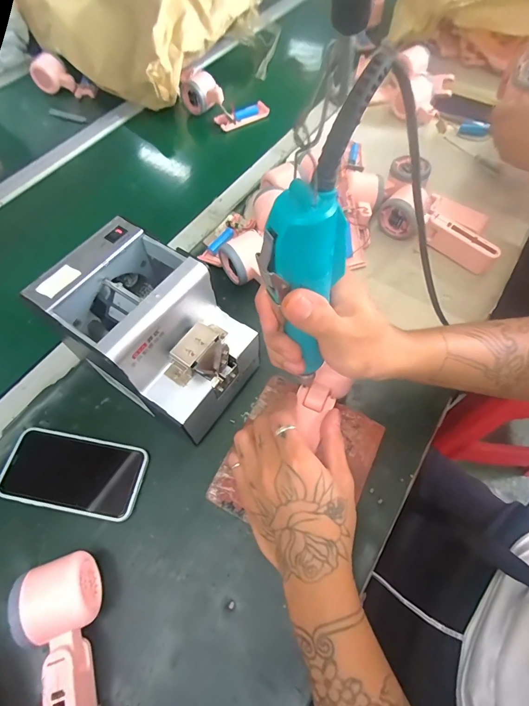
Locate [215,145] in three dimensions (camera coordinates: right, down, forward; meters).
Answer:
(-0.102, -0.427, 0.741)

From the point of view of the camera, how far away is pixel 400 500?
370mm

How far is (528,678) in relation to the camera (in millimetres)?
336

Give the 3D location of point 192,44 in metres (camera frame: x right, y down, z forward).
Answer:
(-0.143, -0.612, 0.714)

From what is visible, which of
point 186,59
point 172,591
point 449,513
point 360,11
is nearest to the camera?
point 360,11

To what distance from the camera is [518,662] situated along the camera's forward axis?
350 mm

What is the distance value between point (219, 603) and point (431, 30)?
1046 mm

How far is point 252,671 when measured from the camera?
30.8cm

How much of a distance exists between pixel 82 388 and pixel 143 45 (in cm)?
63.9

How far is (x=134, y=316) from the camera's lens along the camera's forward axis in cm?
30.9

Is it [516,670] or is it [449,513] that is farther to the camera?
[449,513]

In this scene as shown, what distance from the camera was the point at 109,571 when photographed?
13.52 inches

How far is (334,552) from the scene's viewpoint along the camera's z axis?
0.906 feet

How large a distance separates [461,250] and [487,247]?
0.031 m

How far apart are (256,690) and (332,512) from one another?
0.557 feet

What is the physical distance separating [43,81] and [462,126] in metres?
0.832

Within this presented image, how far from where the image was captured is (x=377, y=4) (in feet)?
2.674

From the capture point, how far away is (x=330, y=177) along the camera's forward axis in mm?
177

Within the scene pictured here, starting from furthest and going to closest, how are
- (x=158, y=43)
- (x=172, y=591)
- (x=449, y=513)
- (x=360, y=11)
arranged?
(x=158, y=43) > (x=449, y=513) > (x=172, y=591) > (x=360, y=11)

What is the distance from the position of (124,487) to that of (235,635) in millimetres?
174

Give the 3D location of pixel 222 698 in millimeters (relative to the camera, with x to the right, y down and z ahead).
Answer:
(-35, 288, 300)

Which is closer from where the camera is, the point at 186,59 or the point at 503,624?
the point at 503,624

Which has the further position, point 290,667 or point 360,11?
point 290,667
